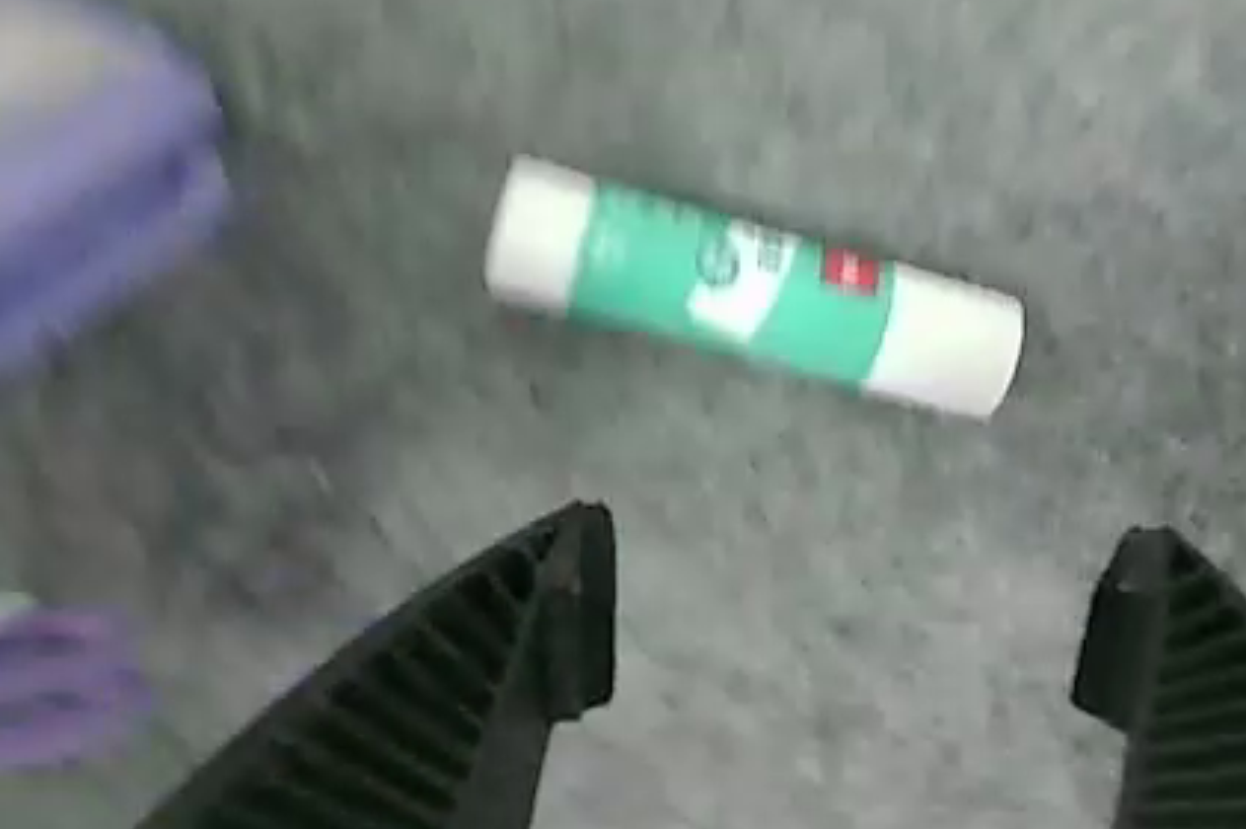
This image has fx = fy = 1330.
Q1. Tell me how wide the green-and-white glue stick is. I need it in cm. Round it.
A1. about 2 cm

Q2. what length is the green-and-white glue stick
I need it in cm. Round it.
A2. about 9 cm

